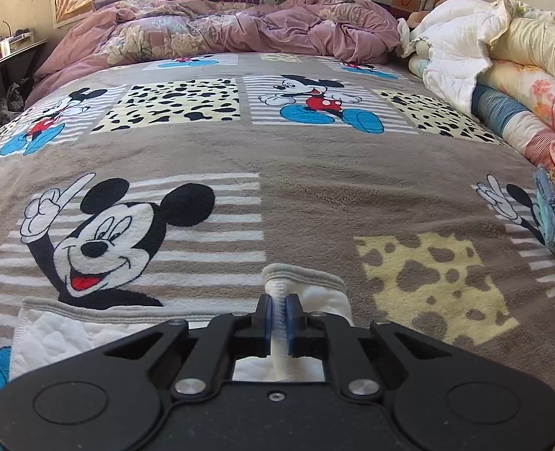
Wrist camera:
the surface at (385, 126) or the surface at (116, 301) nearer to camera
the surface at (116, 301)

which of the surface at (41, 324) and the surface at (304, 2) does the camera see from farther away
the surface at (304, 2)

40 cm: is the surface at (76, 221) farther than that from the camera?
no

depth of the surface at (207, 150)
35.3 cm

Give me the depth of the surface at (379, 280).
22.4 cm

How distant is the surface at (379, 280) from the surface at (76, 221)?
29.4 cm

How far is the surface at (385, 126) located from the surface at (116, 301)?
47.8 cm

